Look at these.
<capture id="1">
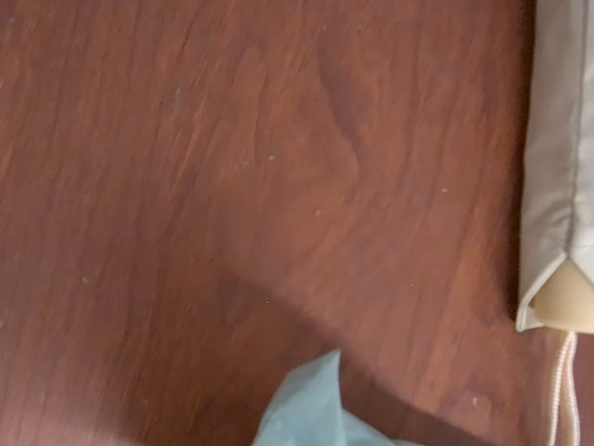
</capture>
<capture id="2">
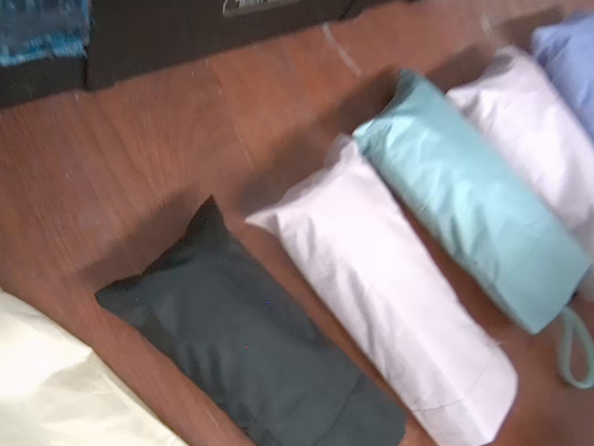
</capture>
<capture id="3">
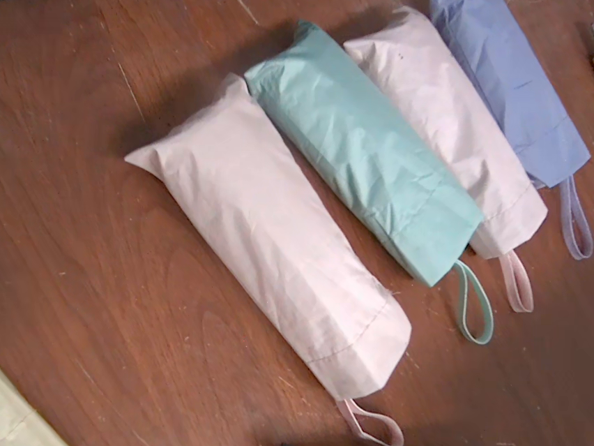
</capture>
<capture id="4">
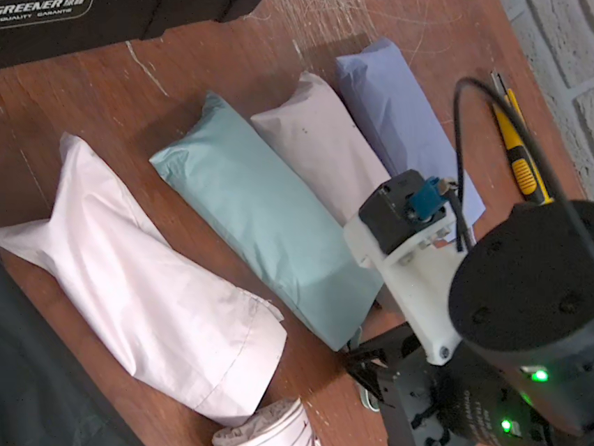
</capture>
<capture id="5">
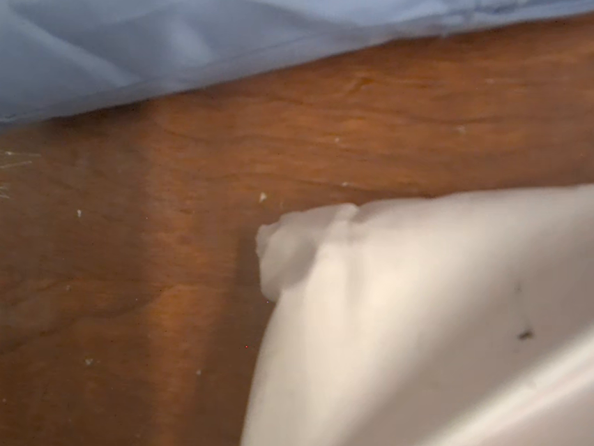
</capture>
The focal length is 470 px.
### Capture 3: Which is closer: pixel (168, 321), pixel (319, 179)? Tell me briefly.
I'd say pixel (168, 321).

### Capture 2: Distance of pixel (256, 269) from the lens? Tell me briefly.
It's about 25 cm away.

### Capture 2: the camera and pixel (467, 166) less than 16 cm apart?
no

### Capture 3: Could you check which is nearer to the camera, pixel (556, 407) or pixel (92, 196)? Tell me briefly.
Looks like pixel (92, 196).

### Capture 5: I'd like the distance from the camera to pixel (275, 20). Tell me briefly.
Around 9 cm.

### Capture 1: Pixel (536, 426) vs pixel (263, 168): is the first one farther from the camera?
yes

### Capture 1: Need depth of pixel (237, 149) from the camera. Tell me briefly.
Pixel (237, 149) sits about 15 cm away.

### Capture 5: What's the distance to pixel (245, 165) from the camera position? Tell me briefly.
It's roughly 12 cm from the lens.

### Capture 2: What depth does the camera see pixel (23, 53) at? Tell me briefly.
Its depth is about 19 cm.

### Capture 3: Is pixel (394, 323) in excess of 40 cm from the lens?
no

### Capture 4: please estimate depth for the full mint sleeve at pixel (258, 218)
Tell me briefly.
The depth is 30 cm.

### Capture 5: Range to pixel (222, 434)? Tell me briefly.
That's 12 cm.

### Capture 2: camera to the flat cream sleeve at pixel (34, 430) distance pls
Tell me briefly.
Around 20 cm.

